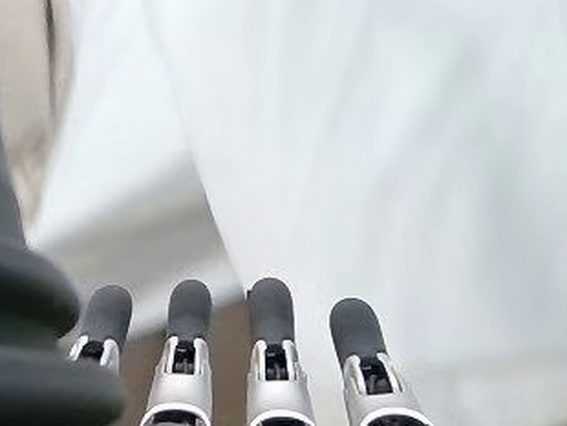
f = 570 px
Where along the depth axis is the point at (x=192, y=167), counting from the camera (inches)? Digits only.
18.0
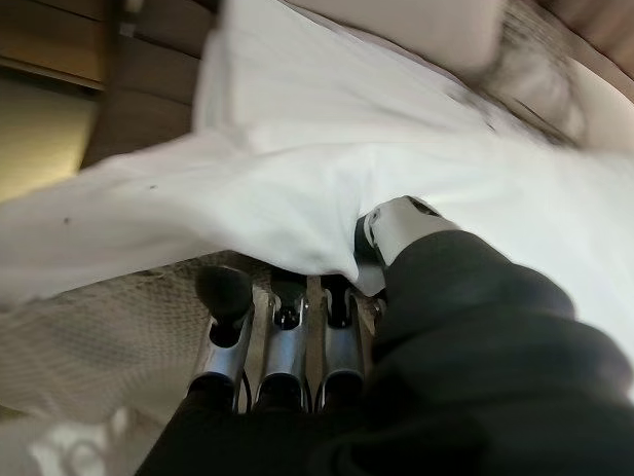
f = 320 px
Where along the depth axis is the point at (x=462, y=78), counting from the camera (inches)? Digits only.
31.9
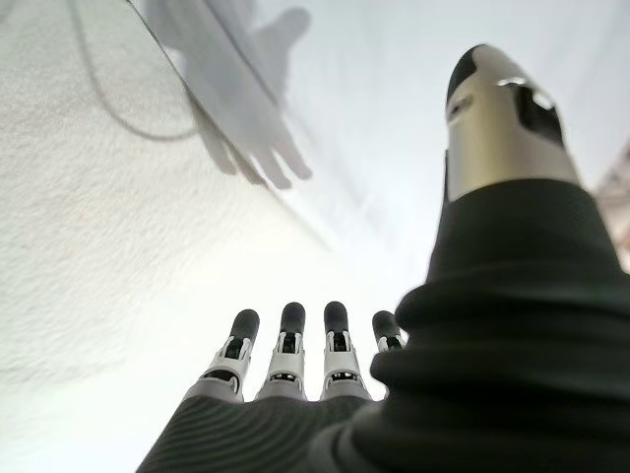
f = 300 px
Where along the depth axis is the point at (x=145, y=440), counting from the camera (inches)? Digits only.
15.0
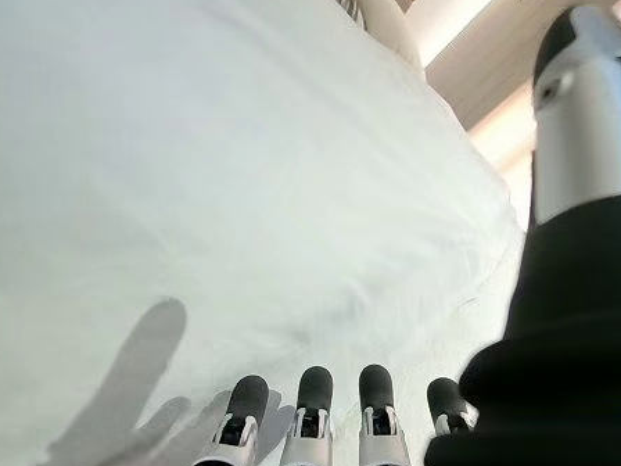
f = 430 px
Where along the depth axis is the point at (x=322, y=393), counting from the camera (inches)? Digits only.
5.7
